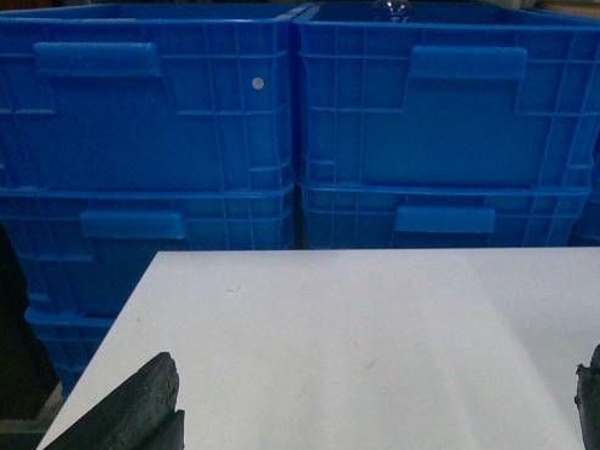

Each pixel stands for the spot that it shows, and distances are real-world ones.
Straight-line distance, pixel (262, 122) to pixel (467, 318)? My estimate is 26 cm.
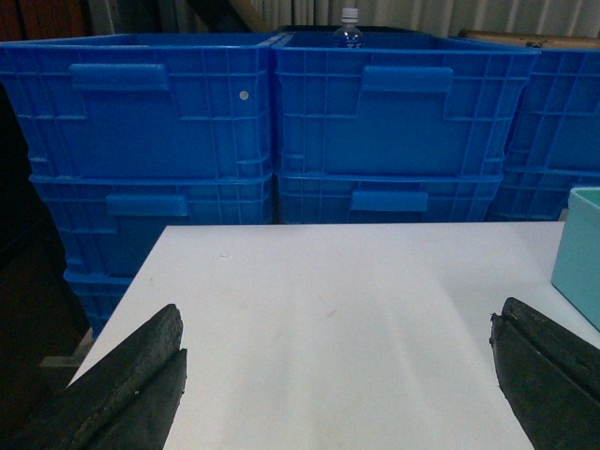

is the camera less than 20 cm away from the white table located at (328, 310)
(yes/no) no
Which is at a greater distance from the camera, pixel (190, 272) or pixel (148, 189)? Pixel (148, 189) sits farther back.
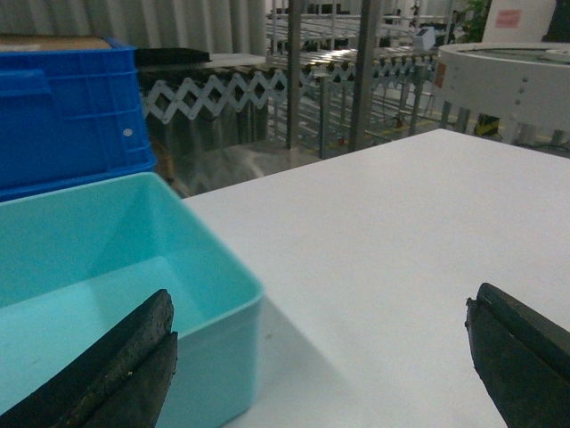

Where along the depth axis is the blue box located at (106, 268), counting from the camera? About 40 cm from the camera.
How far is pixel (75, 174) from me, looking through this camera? 53 cm from the camera.
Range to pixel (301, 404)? 27 cm, roughly.
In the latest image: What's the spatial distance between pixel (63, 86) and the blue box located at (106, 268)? Just about 26 cm.
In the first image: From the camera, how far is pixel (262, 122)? 47 cm, roughly.
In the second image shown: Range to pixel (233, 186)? Approximately 49 cm.
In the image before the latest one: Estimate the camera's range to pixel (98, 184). Its depth is about 47 cm.
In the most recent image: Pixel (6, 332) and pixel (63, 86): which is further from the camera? I think pixel (63, 86).
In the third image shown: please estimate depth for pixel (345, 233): Its depth is about 49 cm.
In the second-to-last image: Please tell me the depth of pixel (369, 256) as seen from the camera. Close to 45 cm.
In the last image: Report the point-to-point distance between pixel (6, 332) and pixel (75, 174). Around 27 cm.
